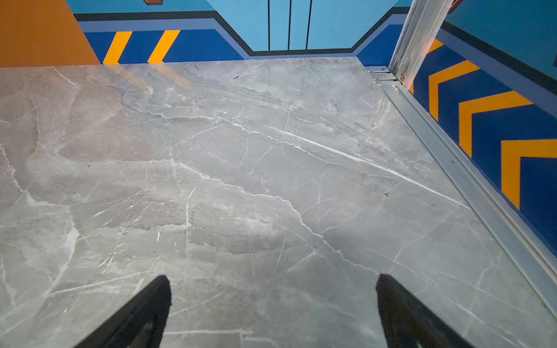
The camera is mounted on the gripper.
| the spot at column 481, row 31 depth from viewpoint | 29.2 centimeters. |
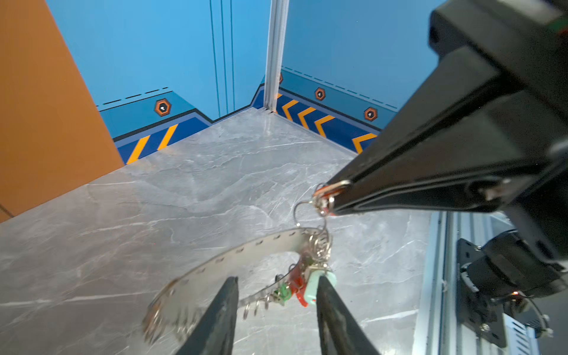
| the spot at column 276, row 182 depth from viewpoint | 54.6 centimeters. |
